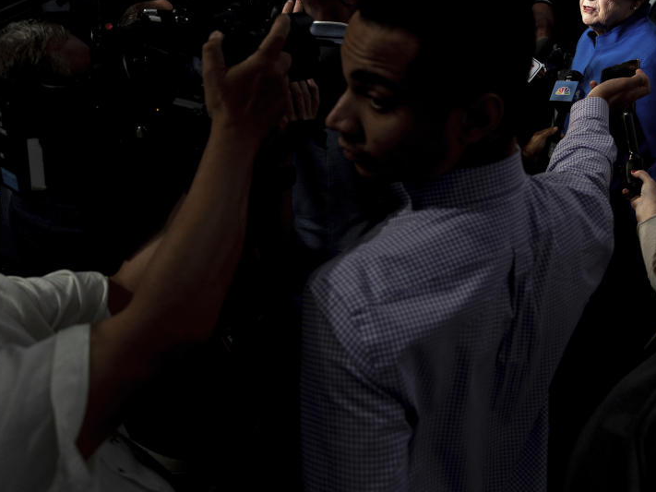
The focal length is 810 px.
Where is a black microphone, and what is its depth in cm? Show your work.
Pixel: (632, 154)
Opposite edges: (629, 106), (634, 197)
Size in pixels = sqrt((634 - 629)^2 + (197 - 106)^2) = 91 px
Physical size ≈ 18.1 cm
Distance = focal length * physical size / size in pixels = 810 * 18.1 / 91 = 161.1 cm
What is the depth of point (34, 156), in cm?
164.2
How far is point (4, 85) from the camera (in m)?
1.699
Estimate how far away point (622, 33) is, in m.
2.051
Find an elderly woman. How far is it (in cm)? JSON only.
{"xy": [640, 39], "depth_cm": 197.8}
